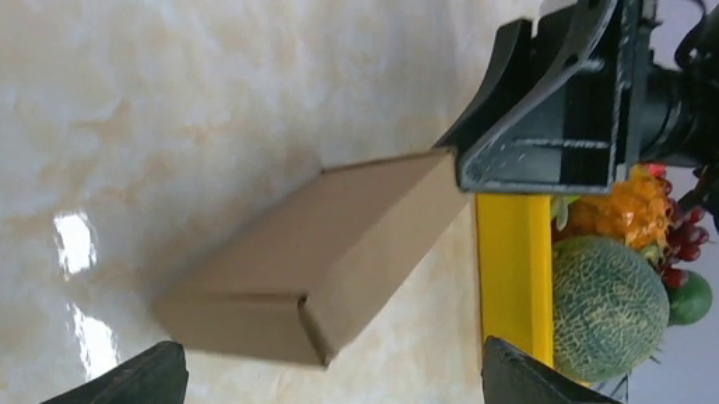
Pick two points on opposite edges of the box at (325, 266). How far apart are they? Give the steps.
Physical span: about 13.5 cm
Opposite edges: (212, 351), (454, 172)
Span in pixels = sqrt((454 - 212)^2 + (351 - 172)^2) = 301 px
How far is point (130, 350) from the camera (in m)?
0.229
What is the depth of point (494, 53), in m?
0.318
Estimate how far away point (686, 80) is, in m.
0.304
